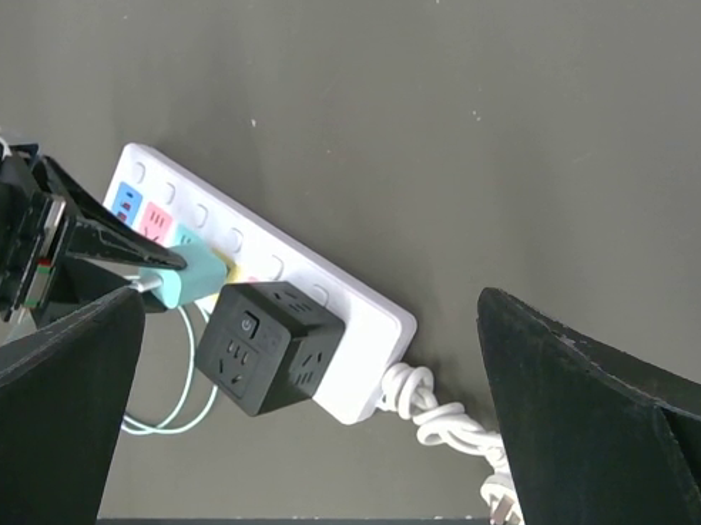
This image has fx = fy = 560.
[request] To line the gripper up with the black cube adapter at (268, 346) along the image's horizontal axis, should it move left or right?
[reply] left
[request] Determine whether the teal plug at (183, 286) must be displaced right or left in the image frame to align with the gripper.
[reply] right
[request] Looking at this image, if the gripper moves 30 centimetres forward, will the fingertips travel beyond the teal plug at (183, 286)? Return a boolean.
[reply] true
